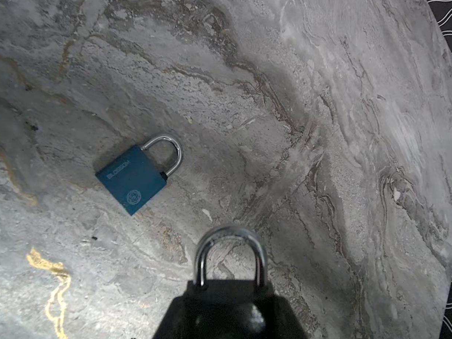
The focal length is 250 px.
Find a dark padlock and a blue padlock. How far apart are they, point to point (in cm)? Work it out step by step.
Dark padlock: pixel (228, 306), depth: about 8.2 cm
Blue padlock: pixel (133, 180), depth: about 17.8 cm
Offset across the image: about 7.8 cm
Depth offset = 17.8 - 8.2 = 9.6 cm
Straight-line distance = sqrt(offset across the image^2 + depth offset^2) = sqrt(7.8^2 + 9.6^2) = 12.4 cm
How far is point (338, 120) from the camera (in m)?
0.314
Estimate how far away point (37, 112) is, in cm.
16.0
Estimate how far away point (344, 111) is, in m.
0.320
